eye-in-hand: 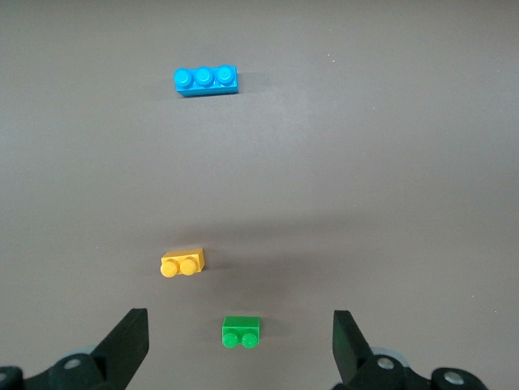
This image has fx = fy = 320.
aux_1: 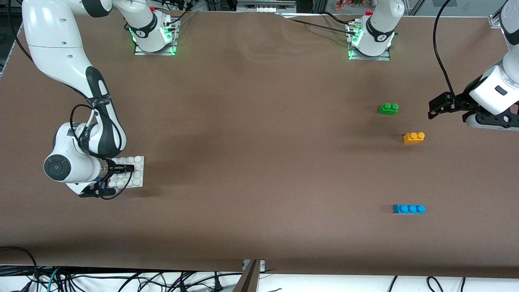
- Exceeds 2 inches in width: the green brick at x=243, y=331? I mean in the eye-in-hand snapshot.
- yes
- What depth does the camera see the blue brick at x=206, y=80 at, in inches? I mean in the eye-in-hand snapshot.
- 18.5 inches
